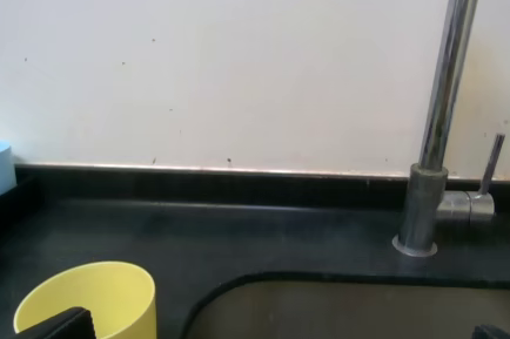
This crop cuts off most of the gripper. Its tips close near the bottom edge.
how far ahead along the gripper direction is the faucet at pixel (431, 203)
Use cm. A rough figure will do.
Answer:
~28 centimetres.
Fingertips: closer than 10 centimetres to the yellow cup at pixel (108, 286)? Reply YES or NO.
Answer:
NO.
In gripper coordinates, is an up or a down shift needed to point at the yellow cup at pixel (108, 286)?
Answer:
Down.
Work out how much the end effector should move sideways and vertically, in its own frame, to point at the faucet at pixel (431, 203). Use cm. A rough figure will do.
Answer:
15 centimetres to the right; 11 centimetres down.
